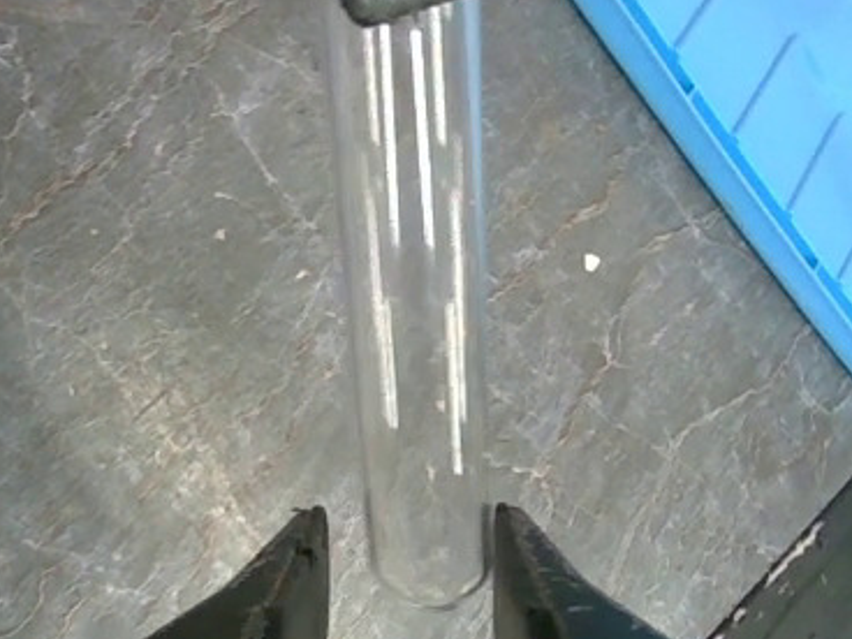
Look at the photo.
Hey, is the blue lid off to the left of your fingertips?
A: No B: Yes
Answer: A: No
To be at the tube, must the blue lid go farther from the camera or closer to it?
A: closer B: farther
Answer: A: closer
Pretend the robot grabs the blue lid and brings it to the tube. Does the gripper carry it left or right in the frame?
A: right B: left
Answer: B: left
